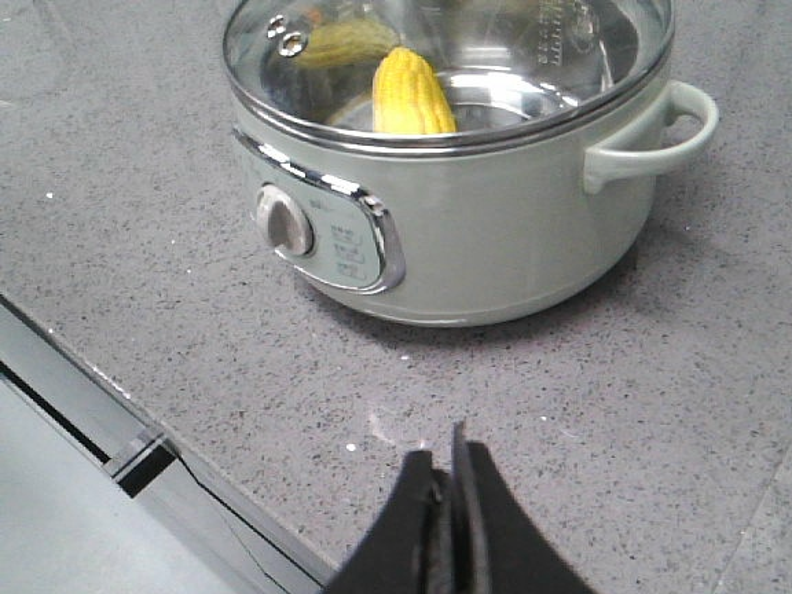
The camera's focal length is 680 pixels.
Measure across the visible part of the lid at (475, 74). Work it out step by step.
Actual size ≈ 20.6 cm
Edge pixels: (230, 74), (648, 74)
Apparent size = 648 − 230 = 418 px
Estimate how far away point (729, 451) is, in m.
0.34
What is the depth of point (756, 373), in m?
0.36
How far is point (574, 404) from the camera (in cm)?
36.0
